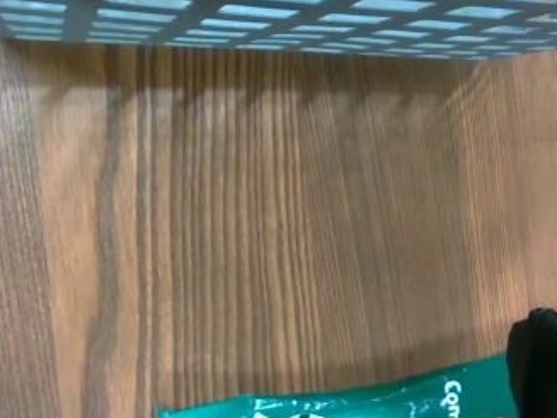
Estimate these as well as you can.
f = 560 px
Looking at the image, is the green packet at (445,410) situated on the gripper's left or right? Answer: right
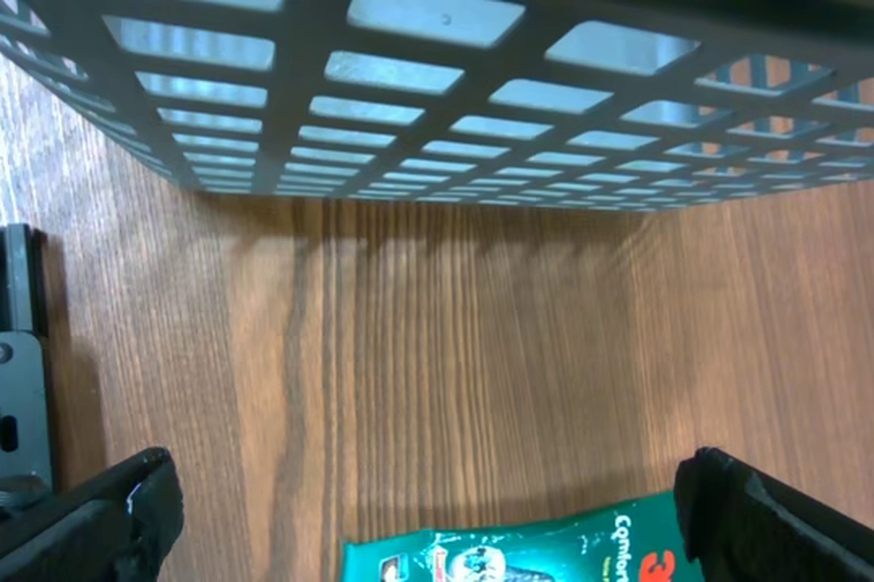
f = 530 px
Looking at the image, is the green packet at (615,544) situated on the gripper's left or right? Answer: right
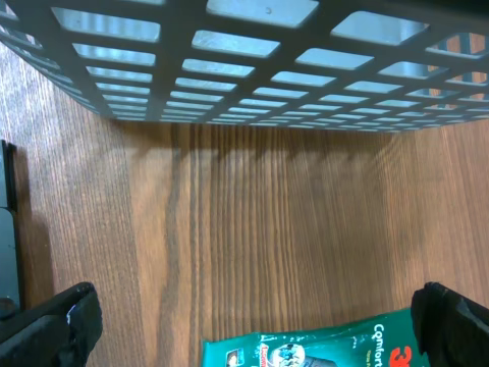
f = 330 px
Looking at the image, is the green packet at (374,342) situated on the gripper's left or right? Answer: right
